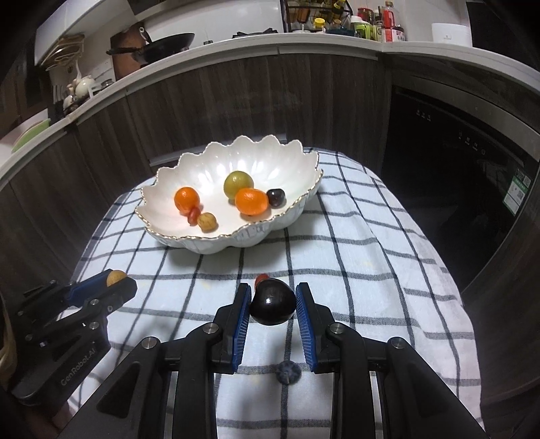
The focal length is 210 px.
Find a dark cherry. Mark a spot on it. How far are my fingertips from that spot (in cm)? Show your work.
Where the fingertips would meet: pixel (274, 290), depth ≈ 12.9 cm
Dark cherry: pixel (272, 305), depth ≈ 10.6 cm
Forward = object depth - fingertip depth = 10.6 - 12.9 = -2.3 cm
Right of the fingertips ≈ -0.1 cm
Down from the fingertips ≈ 0.2 cm
Distance = sqrt(forward^2 + right^2 + down^2) = sqrt((-2.3)^2 + (-0.1)^2 + 0.2^2) = 2.3 cm
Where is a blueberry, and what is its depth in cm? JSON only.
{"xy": [289, 372], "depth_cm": 14.2}
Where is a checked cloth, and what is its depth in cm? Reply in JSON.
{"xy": [366, 261], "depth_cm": 22.4}
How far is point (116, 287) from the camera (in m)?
0.12
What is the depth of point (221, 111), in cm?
63.0
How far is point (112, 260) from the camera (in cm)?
26.9
